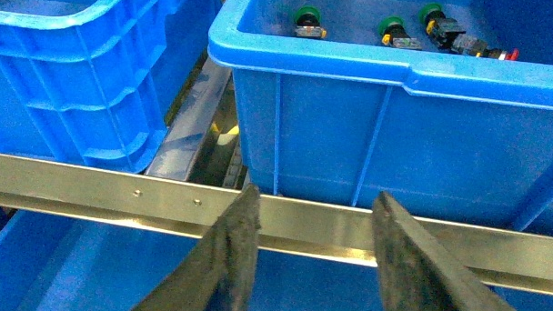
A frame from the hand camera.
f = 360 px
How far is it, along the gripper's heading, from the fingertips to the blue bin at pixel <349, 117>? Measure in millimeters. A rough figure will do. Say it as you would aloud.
One hundred twenty-five millimetres.
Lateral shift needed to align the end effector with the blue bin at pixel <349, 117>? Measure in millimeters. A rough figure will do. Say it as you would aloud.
Right thirty-four millimetres.
